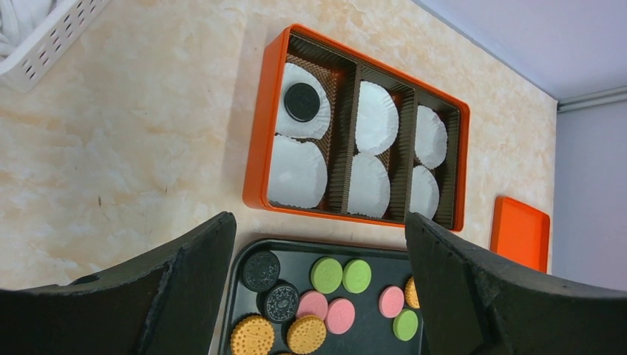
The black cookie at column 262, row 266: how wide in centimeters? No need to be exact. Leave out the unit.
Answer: 4
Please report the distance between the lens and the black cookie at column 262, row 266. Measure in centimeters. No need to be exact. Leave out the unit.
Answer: 35
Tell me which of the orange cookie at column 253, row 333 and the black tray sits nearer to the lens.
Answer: orange cookie
